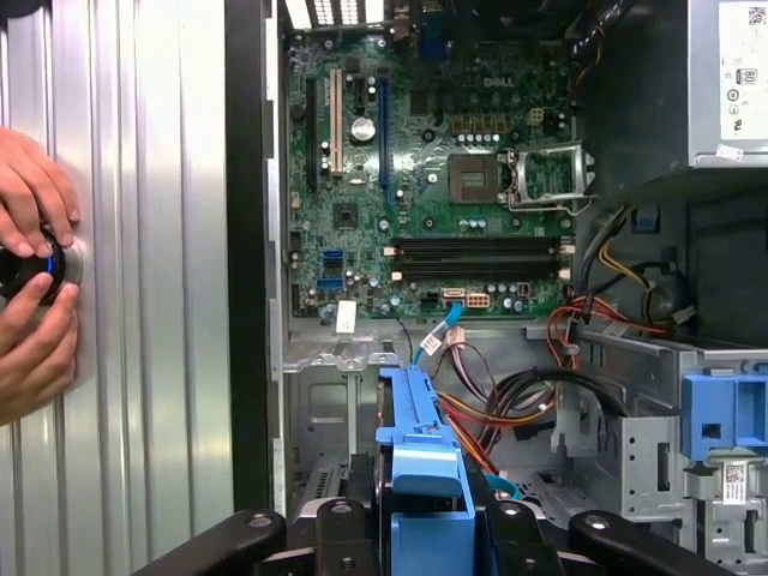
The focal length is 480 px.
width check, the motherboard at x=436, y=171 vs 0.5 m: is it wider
No
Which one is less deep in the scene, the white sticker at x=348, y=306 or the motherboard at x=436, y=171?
The white sticker
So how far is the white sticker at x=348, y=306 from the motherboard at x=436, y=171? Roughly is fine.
Around 0.15 m
